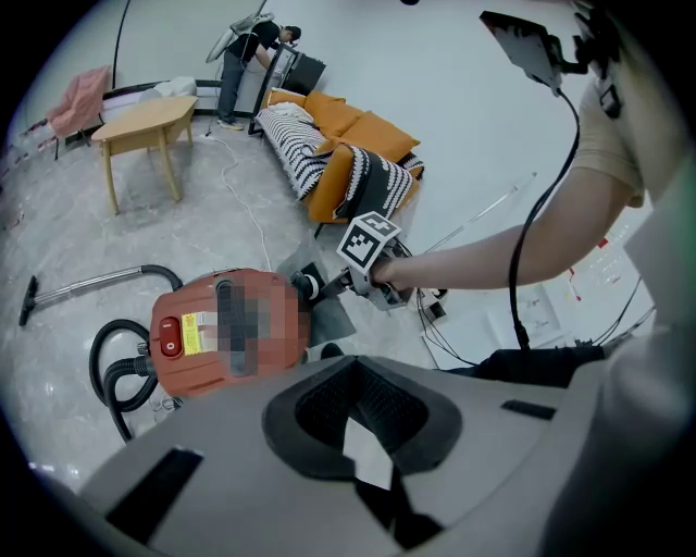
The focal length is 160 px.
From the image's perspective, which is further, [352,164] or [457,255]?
[352,164]

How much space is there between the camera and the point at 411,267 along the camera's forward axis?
0.257 metres

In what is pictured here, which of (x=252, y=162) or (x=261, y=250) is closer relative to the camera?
(x=261, y=250)

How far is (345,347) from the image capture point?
28.80 inches

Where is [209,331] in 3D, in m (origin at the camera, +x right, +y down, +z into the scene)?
(-0.197, 0.073, 0.181)

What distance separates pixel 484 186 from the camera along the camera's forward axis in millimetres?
743

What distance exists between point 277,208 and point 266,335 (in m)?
0.983

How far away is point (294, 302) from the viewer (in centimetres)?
27.9

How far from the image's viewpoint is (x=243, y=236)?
754 mm

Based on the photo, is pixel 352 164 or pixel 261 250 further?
pixel 261 250

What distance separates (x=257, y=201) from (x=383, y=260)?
3.341ft

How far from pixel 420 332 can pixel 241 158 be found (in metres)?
1.940

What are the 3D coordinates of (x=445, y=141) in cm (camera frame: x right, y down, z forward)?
(61.2, -89.3, 81.0)

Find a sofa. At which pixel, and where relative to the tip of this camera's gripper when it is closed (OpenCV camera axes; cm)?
(349,151), offset (-1.6, -56.1, 45.7)

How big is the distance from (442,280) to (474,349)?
32.32 inches

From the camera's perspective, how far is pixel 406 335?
0.950m

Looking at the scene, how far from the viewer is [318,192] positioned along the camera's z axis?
2.347ft

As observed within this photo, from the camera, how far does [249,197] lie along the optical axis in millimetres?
898
